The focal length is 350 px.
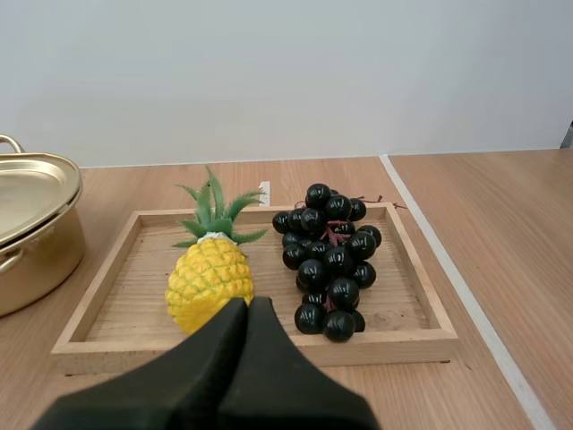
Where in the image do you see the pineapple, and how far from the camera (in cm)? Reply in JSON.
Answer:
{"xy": [208, 280], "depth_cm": 21.2}

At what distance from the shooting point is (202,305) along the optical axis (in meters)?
0.21

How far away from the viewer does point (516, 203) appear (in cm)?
38.0

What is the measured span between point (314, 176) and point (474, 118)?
0.23 meters

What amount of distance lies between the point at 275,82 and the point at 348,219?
0.23 meters

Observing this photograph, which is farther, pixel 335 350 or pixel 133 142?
pixel 133 142

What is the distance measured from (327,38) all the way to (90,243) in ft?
1.10

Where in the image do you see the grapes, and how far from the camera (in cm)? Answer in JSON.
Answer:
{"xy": [330, 260], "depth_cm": 24.4}

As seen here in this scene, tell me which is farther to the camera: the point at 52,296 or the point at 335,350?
the point at 52,296

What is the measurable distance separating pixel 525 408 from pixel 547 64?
0.41 m

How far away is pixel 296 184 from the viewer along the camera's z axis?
0.42 m

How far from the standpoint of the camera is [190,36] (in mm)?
385

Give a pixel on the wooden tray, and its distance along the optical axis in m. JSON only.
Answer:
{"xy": [99, 296], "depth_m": 0.265}

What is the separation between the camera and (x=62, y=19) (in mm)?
370

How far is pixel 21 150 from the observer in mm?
347

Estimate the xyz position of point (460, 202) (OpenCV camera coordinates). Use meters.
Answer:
(0.190, -0.018, 0.385)

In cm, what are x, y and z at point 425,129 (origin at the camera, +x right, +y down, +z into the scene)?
(18.1, -11.9, 46.2)

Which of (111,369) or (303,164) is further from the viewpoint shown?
(303,164)

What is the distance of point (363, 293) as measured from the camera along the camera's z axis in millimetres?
274

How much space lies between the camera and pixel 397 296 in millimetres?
269
